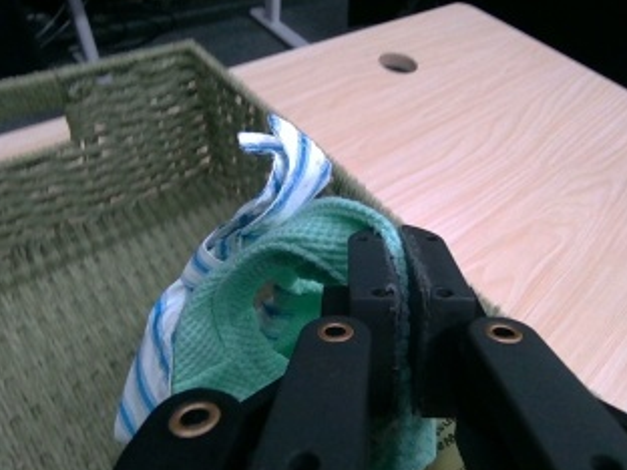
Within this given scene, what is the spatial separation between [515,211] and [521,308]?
10.5 centimetres

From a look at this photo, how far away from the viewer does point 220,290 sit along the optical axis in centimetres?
14.0

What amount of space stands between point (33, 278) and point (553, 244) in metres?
0.399

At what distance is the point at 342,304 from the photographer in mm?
88

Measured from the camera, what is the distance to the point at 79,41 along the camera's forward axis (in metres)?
1.504

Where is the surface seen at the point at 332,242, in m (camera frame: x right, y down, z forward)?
(0.006, 0.002, 0.127)

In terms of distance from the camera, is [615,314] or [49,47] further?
[49,47]

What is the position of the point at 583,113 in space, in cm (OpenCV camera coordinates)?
(33.3, -15.0, 50.6)

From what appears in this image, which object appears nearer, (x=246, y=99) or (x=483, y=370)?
(x=483, y=370)

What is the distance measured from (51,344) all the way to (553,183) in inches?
17.20

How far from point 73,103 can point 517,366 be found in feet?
0.953

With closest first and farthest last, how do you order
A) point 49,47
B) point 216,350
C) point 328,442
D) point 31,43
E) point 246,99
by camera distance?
1. point 328,442
2. point 216,350
3. point 246,99
4. point 31,43
5. point 49,47

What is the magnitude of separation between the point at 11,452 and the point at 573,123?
1.907ft

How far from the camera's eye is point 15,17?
44.16 inches

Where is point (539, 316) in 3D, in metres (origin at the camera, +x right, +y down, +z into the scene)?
(0.172, 0.062, 0.317)

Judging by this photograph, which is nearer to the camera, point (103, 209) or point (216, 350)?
point (216, 350)

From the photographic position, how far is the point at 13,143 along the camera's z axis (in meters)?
0.392

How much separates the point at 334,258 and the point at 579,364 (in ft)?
0.868

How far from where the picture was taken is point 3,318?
0.284 m

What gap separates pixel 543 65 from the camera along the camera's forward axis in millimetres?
569

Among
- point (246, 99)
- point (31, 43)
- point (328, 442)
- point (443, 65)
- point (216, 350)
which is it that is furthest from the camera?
point (31, 43)

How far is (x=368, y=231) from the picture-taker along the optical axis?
119 mm

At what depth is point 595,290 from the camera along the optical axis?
0.337 m
